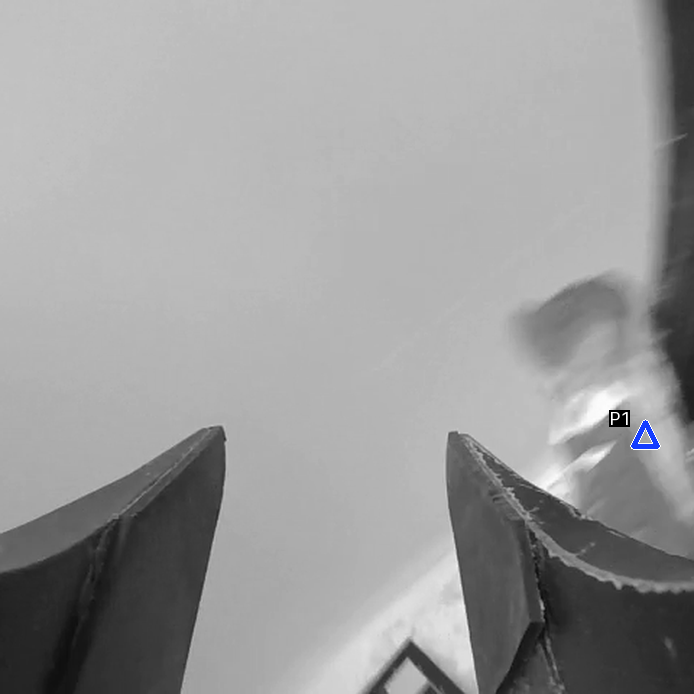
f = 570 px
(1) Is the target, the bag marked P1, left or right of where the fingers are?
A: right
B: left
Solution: A
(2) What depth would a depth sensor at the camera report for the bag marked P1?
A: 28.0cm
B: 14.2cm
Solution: B
